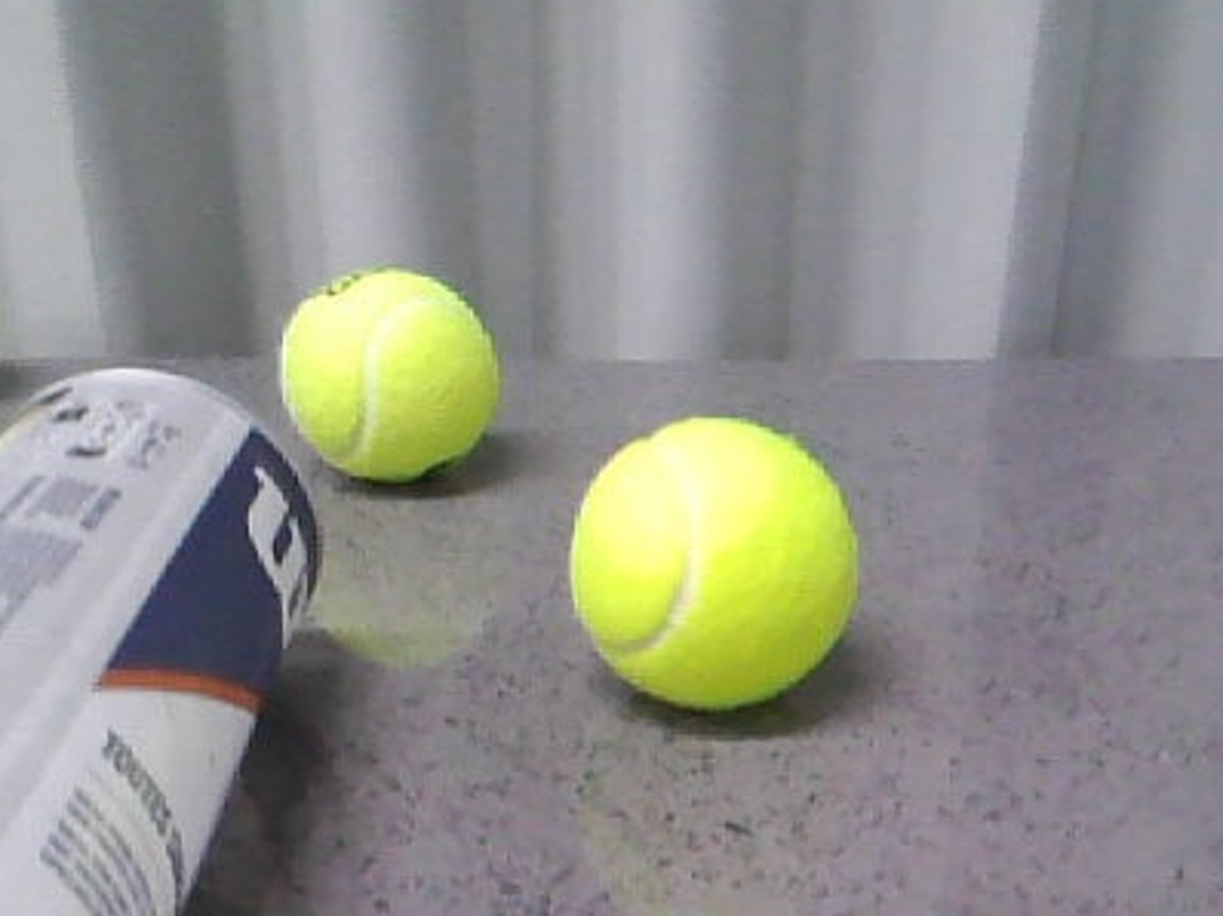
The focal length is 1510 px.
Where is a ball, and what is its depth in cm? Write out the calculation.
Pixel: (714, 536)
Endpoints: (712, 419), (712, 708)
Size in pixels = 708 - 419 = 289 px
Physical size ~ 6.5 cm
Distance = focal length * physical size / size in pixels = 1510 * 6.5 / 289 = 34.0 cm
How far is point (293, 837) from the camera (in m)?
0.30
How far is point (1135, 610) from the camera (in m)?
0.41
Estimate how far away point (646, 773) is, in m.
0.33
